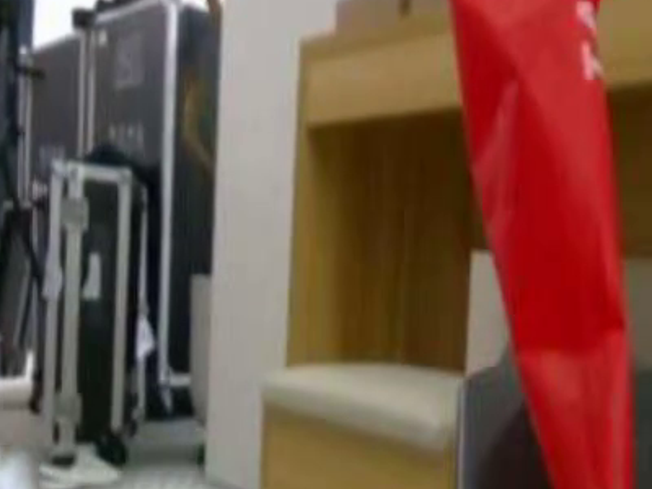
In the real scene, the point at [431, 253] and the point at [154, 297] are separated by 6 feet, point to point.
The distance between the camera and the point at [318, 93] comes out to 4 feet.
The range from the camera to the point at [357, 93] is 4 feet.
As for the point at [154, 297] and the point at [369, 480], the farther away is the point at [154, 297].
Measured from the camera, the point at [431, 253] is 4 feet away.
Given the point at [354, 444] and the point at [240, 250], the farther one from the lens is the point at [240, 250].
